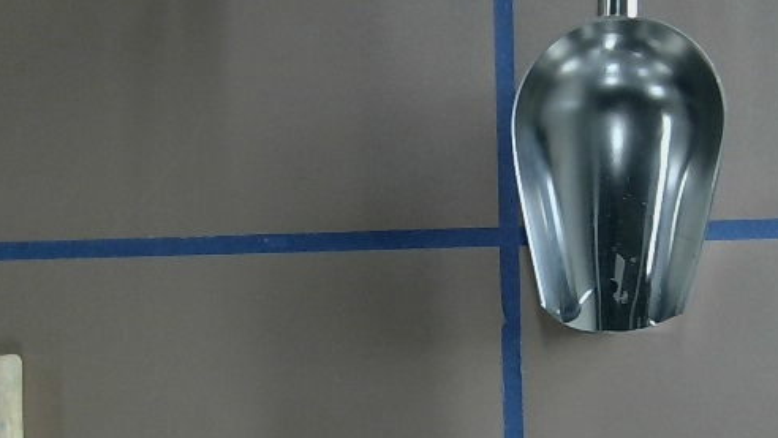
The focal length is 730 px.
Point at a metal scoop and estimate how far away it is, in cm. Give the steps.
Position in the image: (620, 103)
Opposite edges: (516, 102), (723, 102)
Span in the image = 723 - 516 = 207 px
Physical span ~ 9.4 cm
Depth = focal length * physical span / span in the image = 730 * 9.4 / 207 = 33.1 cm
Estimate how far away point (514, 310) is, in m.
0.37
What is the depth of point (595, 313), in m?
0.35
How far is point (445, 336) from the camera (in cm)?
37.5
